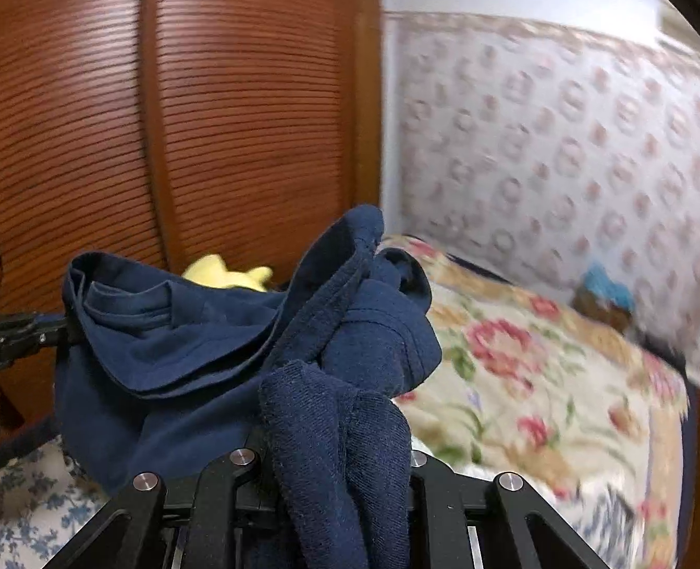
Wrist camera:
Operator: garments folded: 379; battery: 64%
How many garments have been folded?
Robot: 379 garments
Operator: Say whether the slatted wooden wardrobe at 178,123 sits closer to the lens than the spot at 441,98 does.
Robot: yes
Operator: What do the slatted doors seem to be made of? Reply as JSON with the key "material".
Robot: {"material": "wood"}
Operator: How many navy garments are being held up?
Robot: One navy garment appears to be held up.
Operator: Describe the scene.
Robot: A black gripper is holding up a bunched navy blue garment in what looks like a bedroom. Behind it are a bed with flowery fabric, a slatted brown wooden door or wardrobe, and a pale patterned curtain or wall covering. A soft-looking yellow object peeks out from behind the garment.
